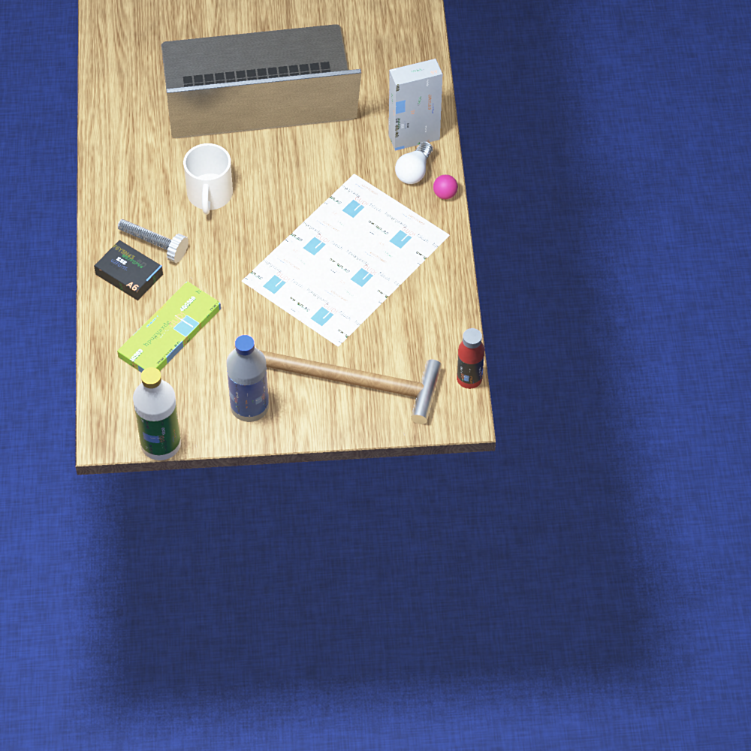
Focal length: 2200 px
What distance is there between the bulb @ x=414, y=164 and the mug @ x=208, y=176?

36 cm

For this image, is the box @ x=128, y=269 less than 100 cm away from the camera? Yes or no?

no

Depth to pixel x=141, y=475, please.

443 cm

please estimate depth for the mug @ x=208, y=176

381 cm

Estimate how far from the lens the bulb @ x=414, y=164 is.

377 cm

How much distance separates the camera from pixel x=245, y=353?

340 cm

